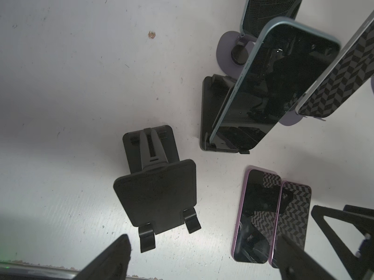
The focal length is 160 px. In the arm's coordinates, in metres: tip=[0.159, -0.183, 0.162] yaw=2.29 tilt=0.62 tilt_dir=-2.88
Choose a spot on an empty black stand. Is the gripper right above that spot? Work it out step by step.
Empty black stand: pixel (156, 191)
Where the gripper would land: (176, 209)
Gap right in the picture ≈ -0.022 m
Gap up in the picture ≈ 0.022 m
Picture right, in the arm's axes = (cos(yaw), sin(yaw)) = (cos(2.29), sin(2.29)) = (-0.659, 0.752)
Picture up, in the arm's axes = (-sin(yaw), cos(yaw)) = (-0.752, -0.659)
Move = gap right × picture right + gap up × picture up = -0.022 × (-0.659, 0.752) + 0.022 × (-0.752, -0.659) = (-0.002, -0.031) m
Goal = tip + move = (0.159, -0.183) + (-0.002, -0.031) = (0.157, -0.214) m
Length of the move = √((-0.002)² + (-0.031)²) = 0.031 m
Lined up (within 0.02 m)? 0.031 ≥ 0.02, so no
